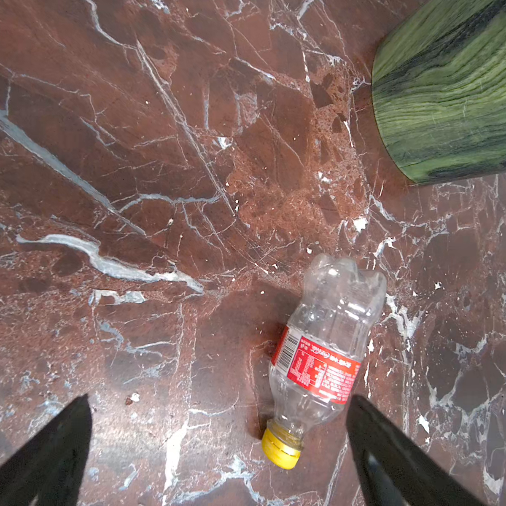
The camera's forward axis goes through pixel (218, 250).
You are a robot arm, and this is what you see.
What is the position of the red label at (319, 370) expressed in the camera frame? Axes: x right, y down, z forward. Answer in cm. (7.3, 8.0, 20.5)
